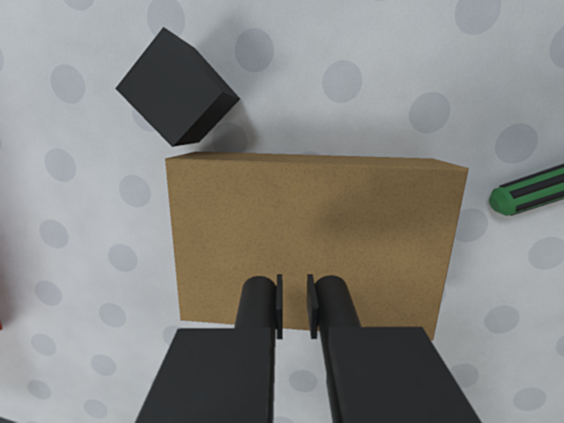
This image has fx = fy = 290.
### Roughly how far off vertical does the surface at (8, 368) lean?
90 degrees.

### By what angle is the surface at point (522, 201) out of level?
8 degrees.

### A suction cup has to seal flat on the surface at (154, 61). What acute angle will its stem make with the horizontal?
90 degrees.

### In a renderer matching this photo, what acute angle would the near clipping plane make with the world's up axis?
73 degrees.

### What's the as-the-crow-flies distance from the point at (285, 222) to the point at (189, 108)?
6 centimeters.

